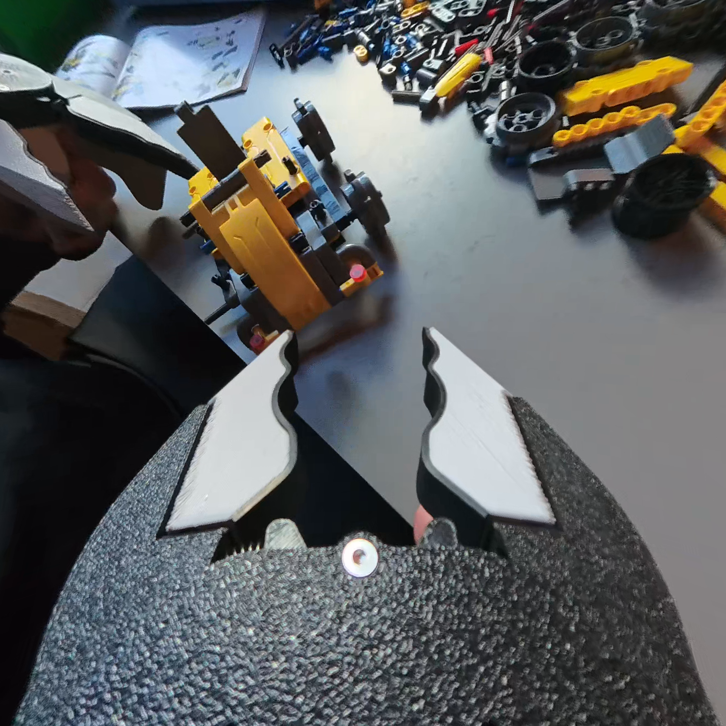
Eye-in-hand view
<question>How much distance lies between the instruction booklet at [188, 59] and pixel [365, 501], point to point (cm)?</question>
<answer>46.2</answer>
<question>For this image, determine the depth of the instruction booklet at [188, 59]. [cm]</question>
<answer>32.0</answer>
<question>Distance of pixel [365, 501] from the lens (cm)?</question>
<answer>16.9</answer>
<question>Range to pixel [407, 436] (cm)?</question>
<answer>15.0</answer>
